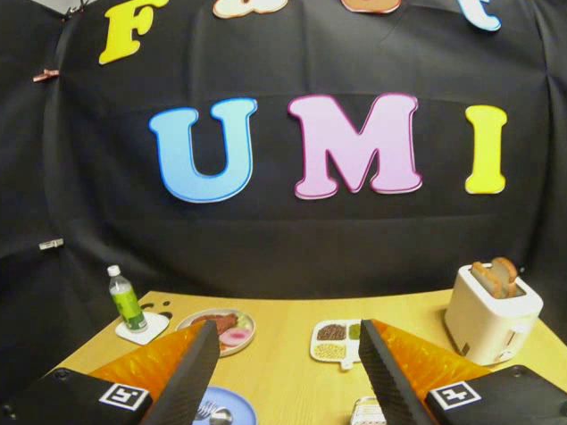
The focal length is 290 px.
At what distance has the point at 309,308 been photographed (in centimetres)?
75.2

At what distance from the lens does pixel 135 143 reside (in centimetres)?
82.8

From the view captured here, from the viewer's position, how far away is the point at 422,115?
0.702 m

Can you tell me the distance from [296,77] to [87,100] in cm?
76.4

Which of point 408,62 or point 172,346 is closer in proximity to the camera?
point 172,346

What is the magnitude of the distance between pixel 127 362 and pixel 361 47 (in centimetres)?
88.3

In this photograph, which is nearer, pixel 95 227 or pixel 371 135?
pixel 371 135

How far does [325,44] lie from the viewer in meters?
0.688

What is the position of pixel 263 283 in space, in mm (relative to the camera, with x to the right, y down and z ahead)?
(-61, 250, 876)

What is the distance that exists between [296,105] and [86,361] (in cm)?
92.2

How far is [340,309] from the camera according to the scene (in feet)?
2.394

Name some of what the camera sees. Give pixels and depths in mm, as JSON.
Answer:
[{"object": "spoon", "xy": [217, 422], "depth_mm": 348}, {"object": "green bottle", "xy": [127, 299], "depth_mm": 625}, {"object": "white divided tray", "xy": [335, 341], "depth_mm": 571}]

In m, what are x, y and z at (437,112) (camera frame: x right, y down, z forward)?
(0.430, -0.323, 0.693)

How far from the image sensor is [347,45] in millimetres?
681

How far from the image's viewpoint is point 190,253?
2.905ft

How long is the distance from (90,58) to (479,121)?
136.8cm

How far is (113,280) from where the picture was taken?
625 millimetres

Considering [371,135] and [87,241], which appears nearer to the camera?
[371,135]
